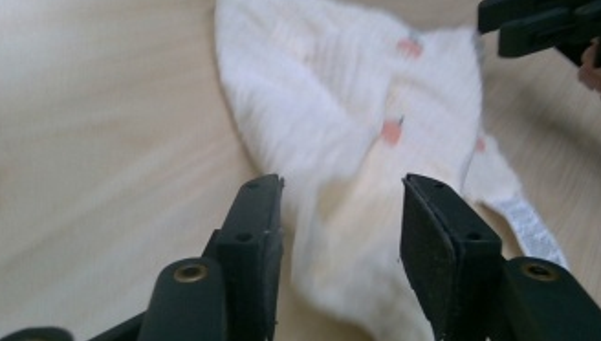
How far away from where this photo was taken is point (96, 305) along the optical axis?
0.133m

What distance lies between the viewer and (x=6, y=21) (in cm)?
18.5

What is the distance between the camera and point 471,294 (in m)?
0.072

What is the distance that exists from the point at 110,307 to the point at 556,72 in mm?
495

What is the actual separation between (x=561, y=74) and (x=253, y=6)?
0.377m

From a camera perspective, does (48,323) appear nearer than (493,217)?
Yes

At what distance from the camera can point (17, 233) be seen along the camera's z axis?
0.136m

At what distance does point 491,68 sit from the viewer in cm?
37.8

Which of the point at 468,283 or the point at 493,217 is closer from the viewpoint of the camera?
the point at 468,283

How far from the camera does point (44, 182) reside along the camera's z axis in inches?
5.89

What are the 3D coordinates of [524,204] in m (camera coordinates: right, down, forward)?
(0.149, 0.022, 0.260)

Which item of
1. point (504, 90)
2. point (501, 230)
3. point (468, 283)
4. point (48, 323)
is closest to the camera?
point (468, 283)

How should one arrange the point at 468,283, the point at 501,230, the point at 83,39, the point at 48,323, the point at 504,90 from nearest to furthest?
the point at 468,283, the point at 48,323, the point at 83,39, the point at 501,230, the point at 504,90

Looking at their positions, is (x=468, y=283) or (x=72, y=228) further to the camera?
(x=72, y=228)

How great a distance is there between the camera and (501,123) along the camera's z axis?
12.57 inches

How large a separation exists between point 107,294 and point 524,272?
0.129m

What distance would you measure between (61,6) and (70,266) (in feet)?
0.463

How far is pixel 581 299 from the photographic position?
60 millimetres

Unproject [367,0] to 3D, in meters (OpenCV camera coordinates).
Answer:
(0.059, -0.150, 0.355)

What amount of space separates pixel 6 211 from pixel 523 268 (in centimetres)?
15.8

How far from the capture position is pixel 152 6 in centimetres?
23.3

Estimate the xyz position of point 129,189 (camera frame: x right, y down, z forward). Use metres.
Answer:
(-0.069, 0.008, 0.161)
